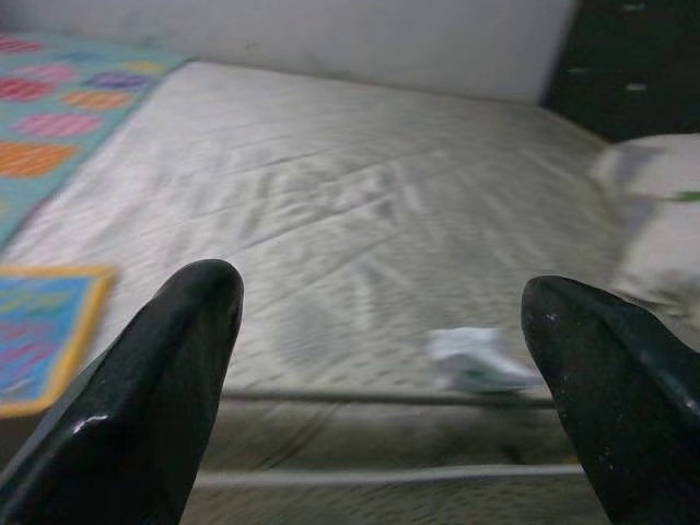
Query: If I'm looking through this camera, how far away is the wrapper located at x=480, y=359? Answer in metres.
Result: It's about 0.394 m away.
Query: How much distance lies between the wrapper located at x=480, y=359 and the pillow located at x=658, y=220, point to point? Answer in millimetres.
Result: Approximately 367 mm.
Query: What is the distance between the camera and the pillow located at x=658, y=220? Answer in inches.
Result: The camera is 22.8 in from the pillow located at x=658, y=220.
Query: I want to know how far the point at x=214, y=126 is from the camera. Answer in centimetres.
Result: Roughly 89.0 cm from the viewpoint.
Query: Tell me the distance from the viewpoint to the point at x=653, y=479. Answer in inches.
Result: Depth: 2.4 in.
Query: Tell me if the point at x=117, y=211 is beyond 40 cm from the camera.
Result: Yep.
